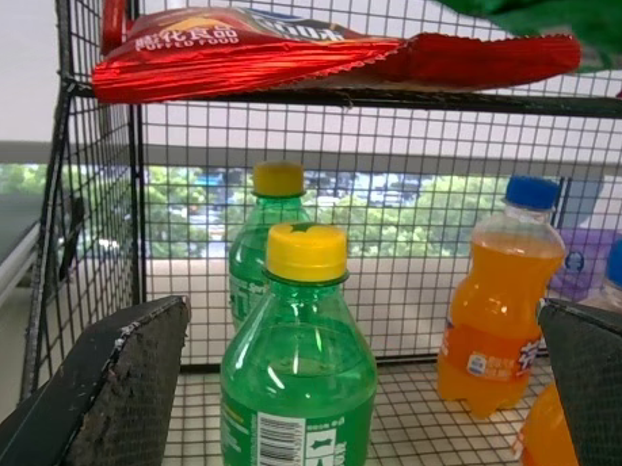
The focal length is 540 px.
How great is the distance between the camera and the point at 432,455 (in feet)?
1.04

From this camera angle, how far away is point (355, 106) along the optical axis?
181 mm

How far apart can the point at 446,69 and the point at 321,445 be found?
0.14 meters

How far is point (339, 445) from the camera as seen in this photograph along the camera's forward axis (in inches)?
7.65

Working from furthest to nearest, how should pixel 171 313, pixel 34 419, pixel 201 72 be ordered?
pixel 201 72, pixel 171 313, pixel 34 419

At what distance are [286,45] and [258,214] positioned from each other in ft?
0.56

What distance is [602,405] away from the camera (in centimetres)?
7.8

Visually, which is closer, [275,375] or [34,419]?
[34,419]

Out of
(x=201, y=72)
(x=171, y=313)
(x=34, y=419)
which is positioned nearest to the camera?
(x=34, y=419)

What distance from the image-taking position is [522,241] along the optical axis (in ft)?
1.06

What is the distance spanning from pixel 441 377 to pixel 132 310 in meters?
0.32

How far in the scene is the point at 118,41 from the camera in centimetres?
18.9

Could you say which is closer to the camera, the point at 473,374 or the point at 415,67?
the point at 415,67

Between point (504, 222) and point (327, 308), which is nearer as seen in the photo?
point (327, 308)

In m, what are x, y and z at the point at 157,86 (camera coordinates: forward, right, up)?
(0.147, -0.041, 0.040)

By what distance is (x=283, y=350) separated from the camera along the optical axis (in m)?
0.19

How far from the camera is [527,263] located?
0.32 metres

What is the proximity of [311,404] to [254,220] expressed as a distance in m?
0.15

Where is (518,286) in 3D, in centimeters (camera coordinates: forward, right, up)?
(32.4, 12.6, -3.3)

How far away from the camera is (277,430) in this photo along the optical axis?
19.1 cm

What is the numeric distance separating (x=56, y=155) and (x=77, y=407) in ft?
0.37

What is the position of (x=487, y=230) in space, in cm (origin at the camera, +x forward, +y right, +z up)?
(33.5, 11.0, 0.1)
